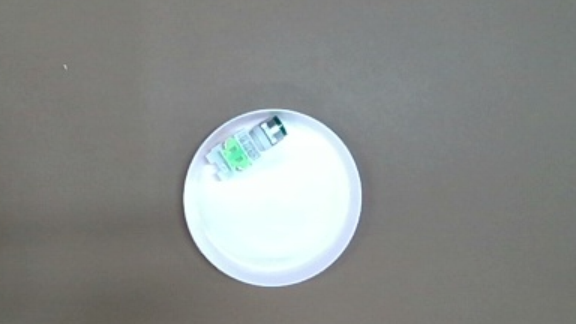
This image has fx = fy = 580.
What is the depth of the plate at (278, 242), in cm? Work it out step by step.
Actual size ≈ 18.6 cm
Edge pixels: (183, 198), (362, 198)
Size in the image = 362 − 183 = 179 px
Depth = focal length × actual size ÷ size in the image = 580 × 18.6 ÷ 179 = 60.3 cm
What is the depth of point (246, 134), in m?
0.58
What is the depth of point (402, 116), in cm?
60.8
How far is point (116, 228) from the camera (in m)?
0.62
